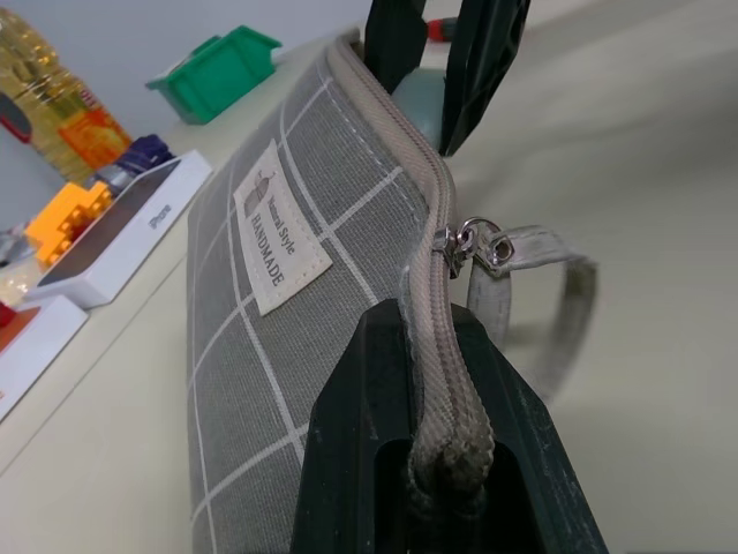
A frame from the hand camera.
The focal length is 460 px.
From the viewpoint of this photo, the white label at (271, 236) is 5.9 inches away.
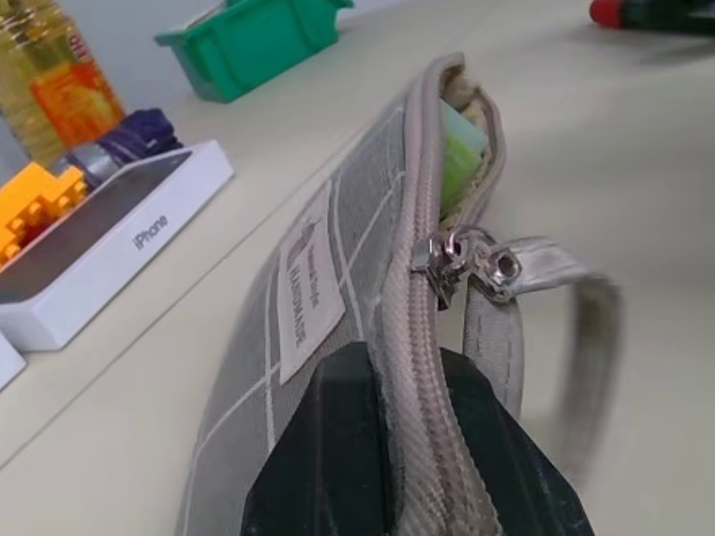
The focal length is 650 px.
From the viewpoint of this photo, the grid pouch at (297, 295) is 5.7 inches away.
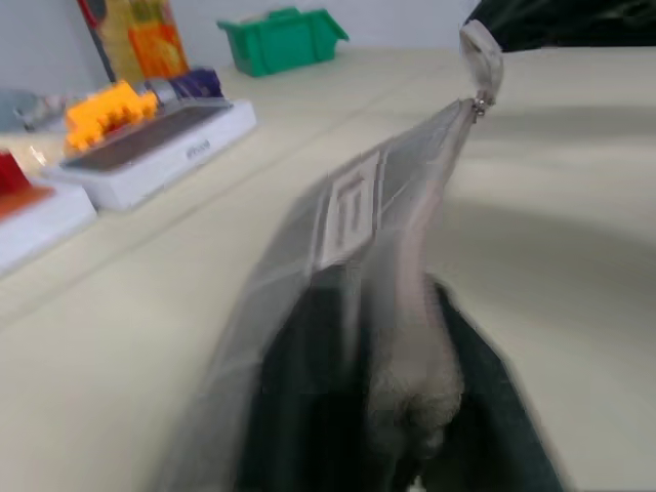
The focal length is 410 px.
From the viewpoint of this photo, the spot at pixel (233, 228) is 9.9 inches away.
